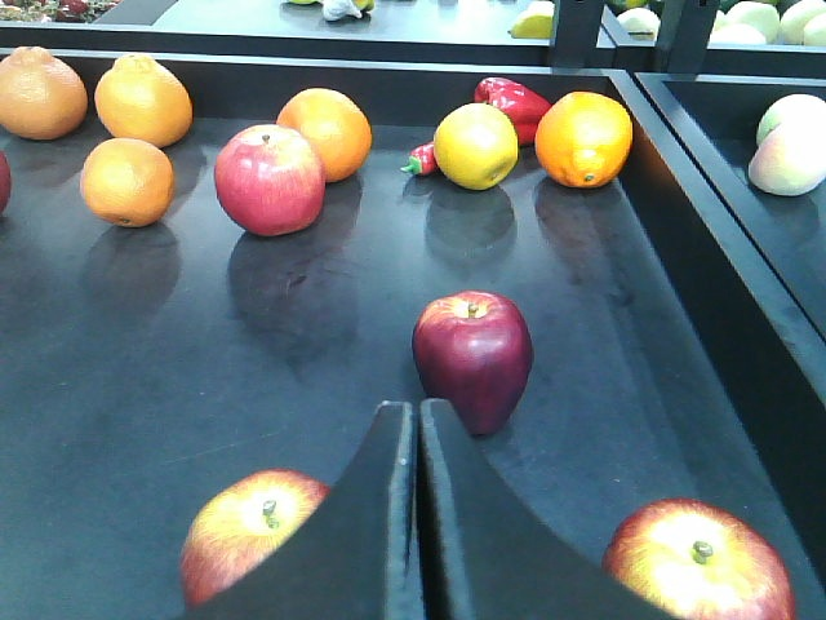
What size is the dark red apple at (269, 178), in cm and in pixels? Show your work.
True size ≈ 9.9 cm
Opposite edges: (269, 124), (269, 235)
Size in pixels = 235 - 124 = 111 px
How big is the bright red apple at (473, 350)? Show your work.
True size ≈ 8.8 cm
Opposite edges: (454, 293), (499, 429)
Size in pixels = sqrt((499 - 454)^2 + (429 - 293)^2) = 143 px
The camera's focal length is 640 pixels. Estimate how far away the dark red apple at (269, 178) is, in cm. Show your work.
Depth = focal length * true size / size in pixels = 640 * 9.9 / 111 = 57.1 cm
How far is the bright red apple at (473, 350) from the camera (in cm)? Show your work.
Depth = focal length * true size / size in pixels = 640 * 8.8 / 143 = 39.4 cm
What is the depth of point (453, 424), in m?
0.106
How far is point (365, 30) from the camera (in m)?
1.113
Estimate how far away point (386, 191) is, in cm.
66.7
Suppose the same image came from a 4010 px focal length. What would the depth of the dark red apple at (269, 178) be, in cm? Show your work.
Depth = focal length * true size / size in pixels = 4010 * 9.9 / 111 = 357.6 cm
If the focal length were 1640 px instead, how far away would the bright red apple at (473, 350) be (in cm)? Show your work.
Depth = focal length * true size / size in pixels = 1640 * 8.8 / 143 = 100.9 cm
